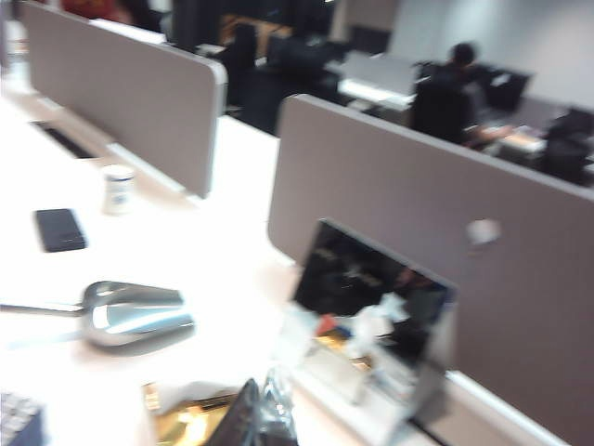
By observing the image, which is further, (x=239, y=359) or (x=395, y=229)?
(x=395, y=229)

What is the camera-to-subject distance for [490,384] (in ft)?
2.050

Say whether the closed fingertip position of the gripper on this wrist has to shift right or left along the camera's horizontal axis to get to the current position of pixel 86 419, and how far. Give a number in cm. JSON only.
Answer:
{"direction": "left", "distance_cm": 23.6}

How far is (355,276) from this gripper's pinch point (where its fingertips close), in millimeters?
457

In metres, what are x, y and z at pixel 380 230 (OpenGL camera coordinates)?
(0.129, -0.015, -0.692)

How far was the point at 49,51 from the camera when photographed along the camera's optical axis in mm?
1475

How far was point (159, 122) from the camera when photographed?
108.9 centimetres

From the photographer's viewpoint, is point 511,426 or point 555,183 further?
point 511,426

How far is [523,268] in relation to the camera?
55.3 cm

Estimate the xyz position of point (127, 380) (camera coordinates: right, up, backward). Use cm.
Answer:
(-22.3, -20.3, -54.2)

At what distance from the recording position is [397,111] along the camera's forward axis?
13.313 feet

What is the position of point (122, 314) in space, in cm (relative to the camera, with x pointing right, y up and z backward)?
(-26.2, -13.5, -61.6)

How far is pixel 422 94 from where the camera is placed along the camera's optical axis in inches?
134.45

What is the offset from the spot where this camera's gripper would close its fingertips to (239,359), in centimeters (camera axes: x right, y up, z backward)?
(-8.2, -16.2, -51.9)

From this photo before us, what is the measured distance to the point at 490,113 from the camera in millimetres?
3860

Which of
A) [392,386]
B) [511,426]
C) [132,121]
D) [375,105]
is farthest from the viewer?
[375,105]

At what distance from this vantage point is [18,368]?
1.718ft

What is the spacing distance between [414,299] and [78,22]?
1307mm

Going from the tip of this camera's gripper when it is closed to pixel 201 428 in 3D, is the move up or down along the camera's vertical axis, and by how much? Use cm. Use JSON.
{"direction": "down", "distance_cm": 17.2}

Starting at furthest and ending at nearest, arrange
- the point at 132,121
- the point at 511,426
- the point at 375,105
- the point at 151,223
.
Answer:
the point at 375,105, the point at 132,121, the point at 151,223, the point at 511,426

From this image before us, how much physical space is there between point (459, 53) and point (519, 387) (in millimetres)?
3196

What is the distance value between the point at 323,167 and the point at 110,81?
82.0cm

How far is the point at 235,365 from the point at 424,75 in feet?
10.974

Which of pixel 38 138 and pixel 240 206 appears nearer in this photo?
pixel 240 206

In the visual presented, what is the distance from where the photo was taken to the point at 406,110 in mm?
3636

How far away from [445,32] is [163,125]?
4.107 metres

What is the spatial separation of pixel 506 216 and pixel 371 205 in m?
0.208
